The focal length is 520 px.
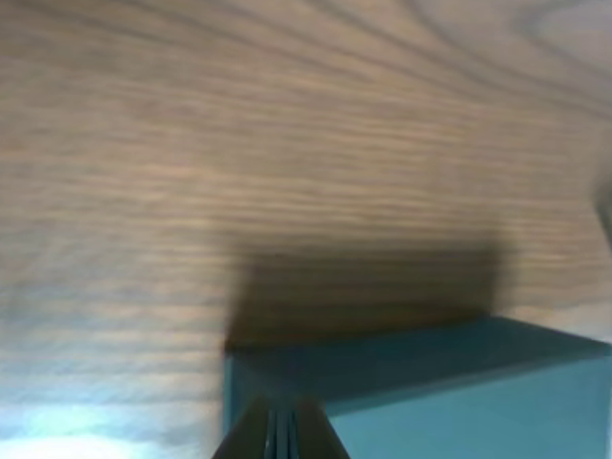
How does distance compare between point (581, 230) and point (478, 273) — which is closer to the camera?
point (478, 273)

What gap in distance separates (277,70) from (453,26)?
128mm

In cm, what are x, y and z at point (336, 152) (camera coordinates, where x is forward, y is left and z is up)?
(28.1, -1.6, 4.1)

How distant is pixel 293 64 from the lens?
0.862 feet

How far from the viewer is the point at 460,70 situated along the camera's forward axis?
12.81 inches

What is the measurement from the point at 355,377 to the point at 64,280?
132mm

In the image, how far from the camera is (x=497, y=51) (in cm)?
34.1

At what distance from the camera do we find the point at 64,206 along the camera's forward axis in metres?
0.211

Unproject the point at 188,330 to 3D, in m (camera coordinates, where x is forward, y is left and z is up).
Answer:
(0.244, 0.056, -0.048)

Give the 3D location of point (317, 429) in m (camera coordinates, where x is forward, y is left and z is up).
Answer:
(0.077, -0.002, -0.030)

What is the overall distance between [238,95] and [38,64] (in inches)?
3.46

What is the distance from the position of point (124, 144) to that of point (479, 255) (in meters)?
0.239

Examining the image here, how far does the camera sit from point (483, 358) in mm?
259

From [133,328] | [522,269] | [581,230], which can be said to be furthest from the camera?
[581,230]

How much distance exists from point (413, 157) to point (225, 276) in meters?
0.136

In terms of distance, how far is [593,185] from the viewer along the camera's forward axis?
41.2 cm

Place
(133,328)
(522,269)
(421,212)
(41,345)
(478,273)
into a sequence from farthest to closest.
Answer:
1. (522,269)
2. (478,273)
3. (421,212)
4. (133,328)
5. (41,345)

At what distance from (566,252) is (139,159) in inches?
12.89

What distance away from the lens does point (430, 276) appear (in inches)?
12.85

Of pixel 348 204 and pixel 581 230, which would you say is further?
pixel 581 230

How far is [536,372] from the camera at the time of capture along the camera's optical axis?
255 mm

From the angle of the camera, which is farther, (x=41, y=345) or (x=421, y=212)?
(x=421, y=212)

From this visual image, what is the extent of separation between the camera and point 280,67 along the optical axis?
25.9cm
